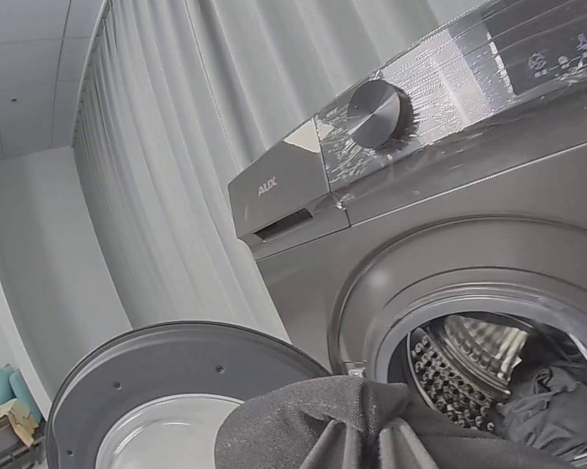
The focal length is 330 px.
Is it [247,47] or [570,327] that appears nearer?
[570,327]

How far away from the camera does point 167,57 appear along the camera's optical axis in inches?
61.27

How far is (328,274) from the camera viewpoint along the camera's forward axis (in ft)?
1.253

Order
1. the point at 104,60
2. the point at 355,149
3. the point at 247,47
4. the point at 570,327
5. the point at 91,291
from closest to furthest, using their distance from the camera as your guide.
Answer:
the point at 570,327
the point at 355,149
the point at 247,47
the point at 104,60
the point at 91,291

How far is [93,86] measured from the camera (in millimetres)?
2865

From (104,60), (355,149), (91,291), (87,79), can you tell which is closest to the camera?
(355,149)

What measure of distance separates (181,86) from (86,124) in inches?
100.81

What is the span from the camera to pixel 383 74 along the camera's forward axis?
0.259m

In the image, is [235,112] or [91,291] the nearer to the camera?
[235,112]

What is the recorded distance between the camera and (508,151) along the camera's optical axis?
19.6cm

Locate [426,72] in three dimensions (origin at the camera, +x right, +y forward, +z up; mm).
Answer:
(99, 228, 129)

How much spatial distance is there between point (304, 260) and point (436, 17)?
73.1cm

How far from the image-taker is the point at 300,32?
0.964 meters

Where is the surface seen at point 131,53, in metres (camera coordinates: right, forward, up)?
(-1.090, 1.931, 1.156)

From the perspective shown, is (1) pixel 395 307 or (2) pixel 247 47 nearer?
(1) pixel 395 307

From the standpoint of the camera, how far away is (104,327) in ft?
11.743

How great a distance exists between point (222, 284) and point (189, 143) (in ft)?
2.303

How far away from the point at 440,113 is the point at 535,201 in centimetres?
9.7

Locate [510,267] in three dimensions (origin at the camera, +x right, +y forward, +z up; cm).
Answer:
(17.5, 22.9, -2.7)

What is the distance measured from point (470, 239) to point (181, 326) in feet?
1.110

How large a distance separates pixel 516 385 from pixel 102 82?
3371 mm

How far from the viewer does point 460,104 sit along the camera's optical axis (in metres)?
0.209

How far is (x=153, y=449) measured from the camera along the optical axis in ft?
1.143
